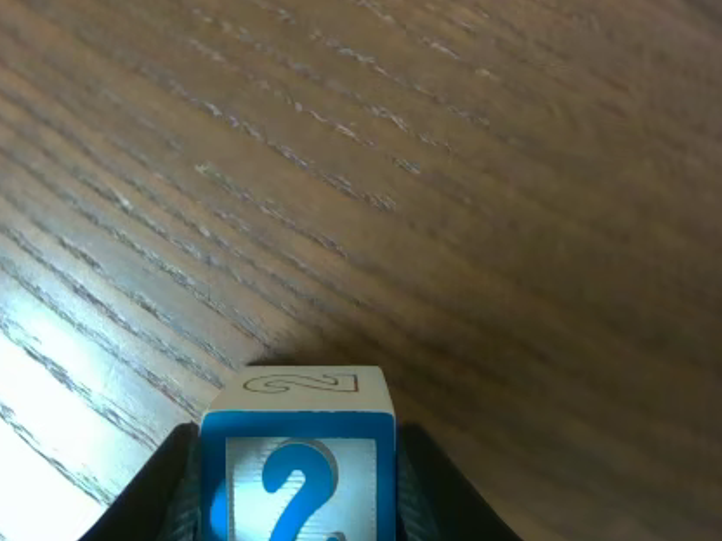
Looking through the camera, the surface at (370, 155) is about 11.3 cm away.
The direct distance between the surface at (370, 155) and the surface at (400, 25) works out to 2.6 cm.
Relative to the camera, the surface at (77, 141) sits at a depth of 11.3 cm.
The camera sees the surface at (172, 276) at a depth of 11.4 cm.
